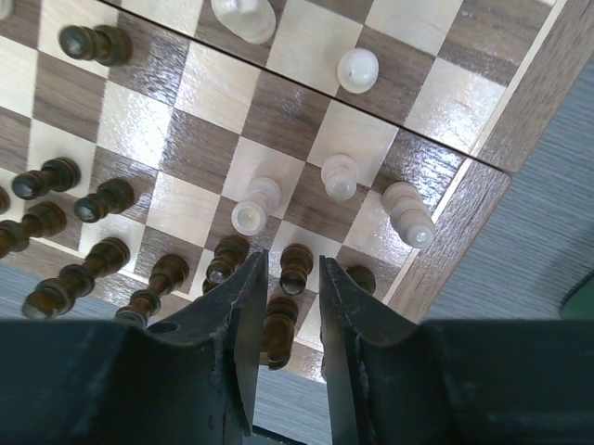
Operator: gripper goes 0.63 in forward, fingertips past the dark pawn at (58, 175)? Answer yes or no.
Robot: No.
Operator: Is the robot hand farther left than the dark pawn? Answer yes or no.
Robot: No.
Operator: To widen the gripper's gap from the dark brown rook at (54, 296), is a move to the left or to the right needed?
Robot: Right.
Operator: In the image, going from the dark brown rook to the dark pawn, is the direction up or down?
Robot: Up.
